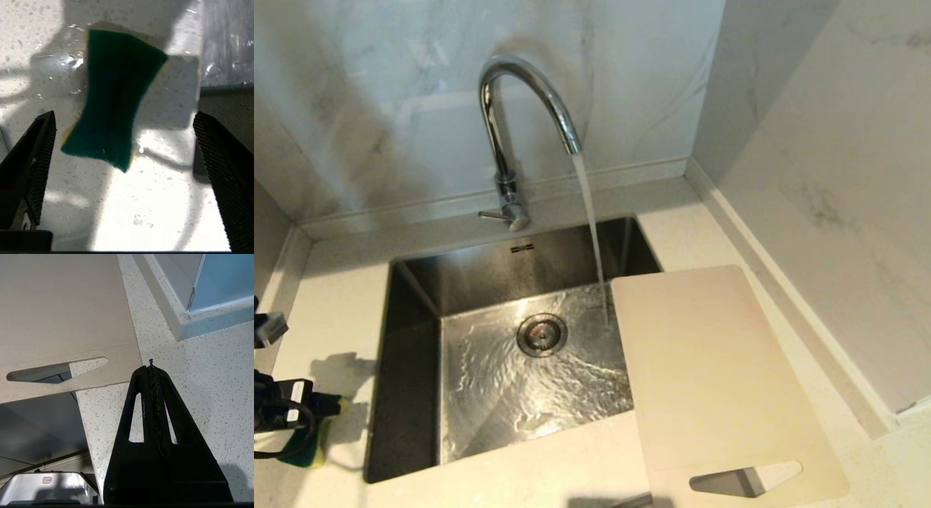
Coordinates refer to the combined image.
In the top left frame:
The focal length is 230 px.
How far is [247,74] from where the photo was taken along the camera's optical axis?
387mm

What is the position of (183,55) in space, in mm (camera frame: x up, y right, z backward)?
(52, 40, -172)

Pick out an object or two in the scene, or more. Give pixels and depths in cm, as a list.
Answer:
- green-and-yellow sponge (112, 98): 16.1 cm

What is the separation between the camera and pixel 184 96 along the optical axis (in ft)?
0.61

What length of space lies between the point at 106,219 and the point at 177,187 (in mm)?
79

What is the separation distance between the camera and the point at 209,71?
0.38 m

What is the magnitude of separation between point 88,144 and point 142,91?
5.7 cm

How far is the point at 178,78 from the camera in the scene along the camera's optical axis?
0.18 m

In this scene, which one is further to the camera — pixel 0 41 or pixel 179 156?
pixel 179 156

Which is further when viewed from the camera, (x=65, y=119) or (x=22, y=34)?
(x=65, y=119)

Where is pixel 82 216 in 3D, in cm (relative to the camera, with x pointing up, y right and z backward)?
(-9.3, -4.6, -23.2)

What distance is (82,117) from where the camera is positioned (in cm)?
16.5

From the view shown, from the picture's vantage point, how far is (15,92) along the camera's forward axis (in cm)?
17.4

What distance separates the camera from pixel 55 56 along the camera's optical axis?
16.5cm

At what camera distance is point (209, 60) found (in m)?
0.38

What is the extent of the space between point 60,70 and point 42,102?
30mm

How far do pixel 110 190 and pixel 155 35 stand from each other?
0.14 metres

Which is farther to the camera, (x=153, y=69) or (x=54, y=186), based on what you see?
(x=54, y=186)
